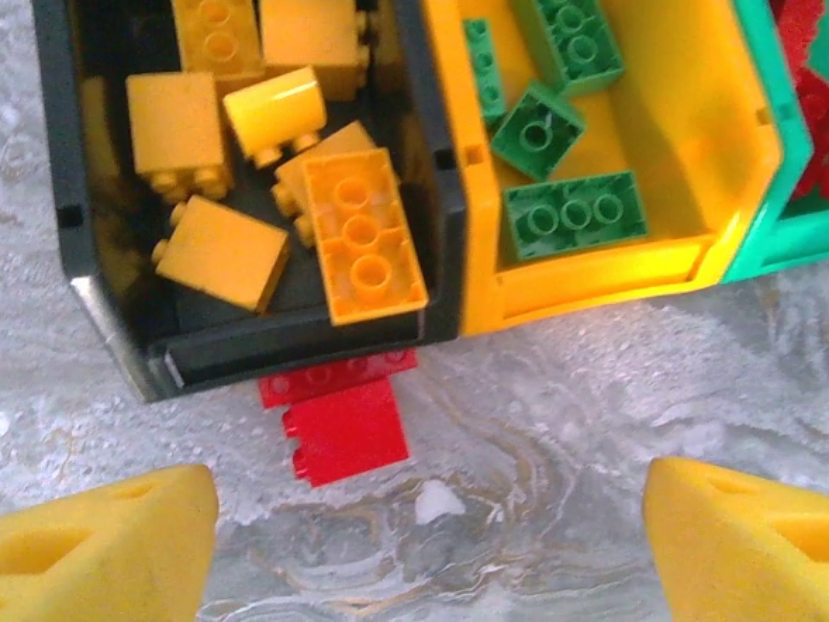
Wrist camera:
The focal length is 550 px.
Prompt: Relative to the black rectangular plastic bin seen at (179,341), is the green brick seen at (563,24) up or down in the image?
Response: Up

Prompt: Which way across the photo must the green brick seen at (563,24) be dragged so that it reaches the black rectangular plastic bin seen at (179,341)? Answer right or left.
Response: Left

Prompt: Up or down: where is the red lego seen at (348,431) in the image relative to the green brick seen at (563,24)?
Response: Down

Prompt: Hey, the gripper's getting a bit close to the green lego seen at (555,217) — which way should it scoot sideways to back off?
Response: Left

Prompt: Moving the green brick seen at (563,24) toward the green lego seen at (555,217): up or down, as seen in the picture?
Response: Down

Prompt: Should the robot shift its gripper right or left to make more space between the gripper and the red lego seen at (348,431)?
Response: Right

